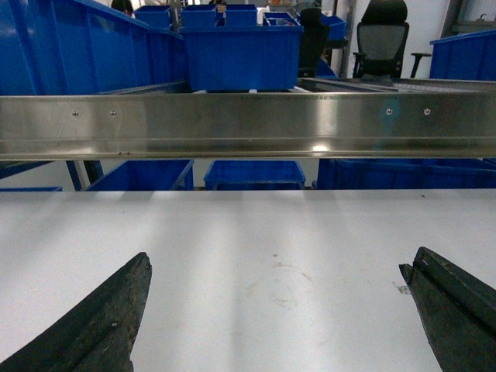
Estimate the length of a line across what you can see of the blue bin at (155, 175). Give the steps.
True size ≈ 37.2 cm
Endpoints: (104, 176), (192, 175)
Size in the image = √((192 − 104)² + (176 − 175)²) = 88 px
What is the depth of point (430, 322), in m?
0.086
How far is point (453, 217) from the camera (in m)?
0.501
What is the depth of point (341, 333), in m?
0.320
